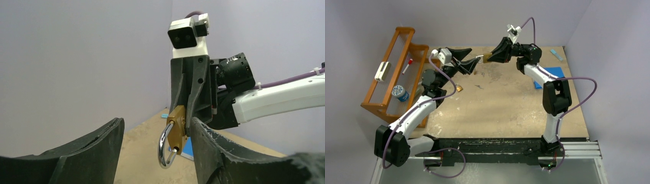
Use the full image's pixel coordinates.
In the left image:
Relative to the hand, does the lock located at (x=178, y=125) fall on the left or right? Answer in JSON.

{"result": "right"}

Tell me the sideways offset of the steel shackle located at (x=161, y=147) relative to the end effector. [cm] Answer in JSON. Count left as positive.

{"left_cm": -0.4}

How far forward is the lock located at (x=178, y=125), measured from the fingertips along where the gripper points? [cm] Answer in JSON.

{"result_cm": 1.7}

